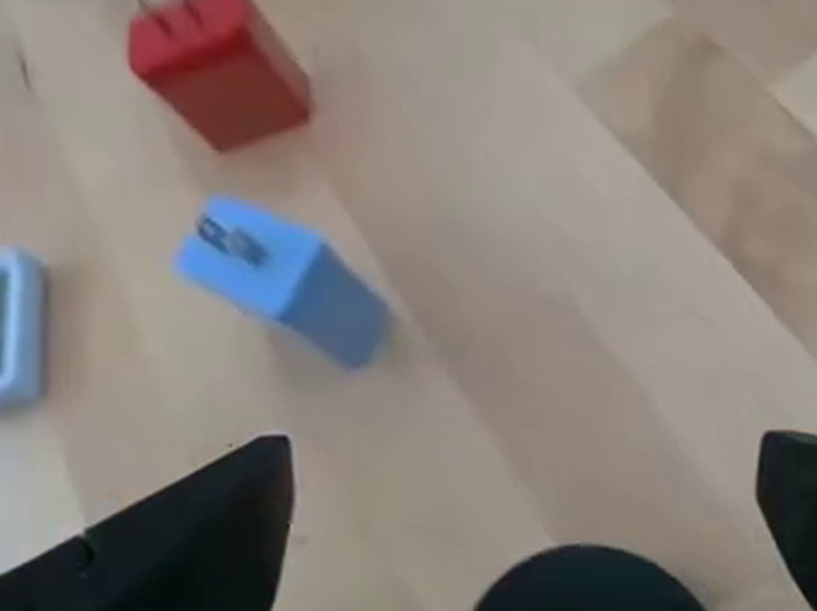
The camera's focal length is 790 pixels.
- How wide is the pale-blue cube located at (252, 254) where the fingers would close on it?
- 3 cm, roughly.
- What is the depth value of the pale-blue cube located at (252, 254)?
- It's roughly 23 cm from the lens.
